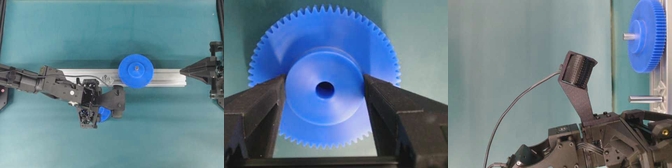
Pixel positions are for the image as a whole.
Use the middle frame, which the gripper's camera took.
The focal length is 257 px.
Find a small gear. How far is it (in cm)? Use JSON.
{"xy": [329, 68], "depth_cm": 15.5}
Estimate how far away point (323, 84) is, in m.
0.172
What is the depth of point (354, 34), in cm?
16.3
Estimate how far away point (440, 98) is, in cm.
20.1
